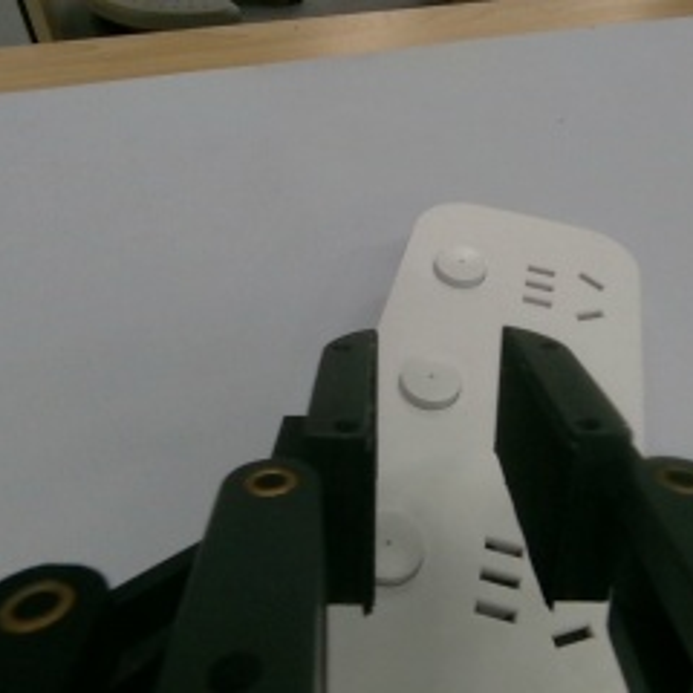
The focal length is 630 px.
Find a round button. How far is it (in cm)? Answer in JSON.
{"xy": [428, 376], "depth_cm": 14.6}
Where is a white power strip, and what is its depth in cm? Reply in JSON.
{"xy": [463, 630], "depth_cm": 11.2}
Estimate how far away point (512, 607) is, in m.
0.115
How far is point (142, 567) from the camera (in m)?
0.144
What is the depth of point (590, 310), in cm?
16.7
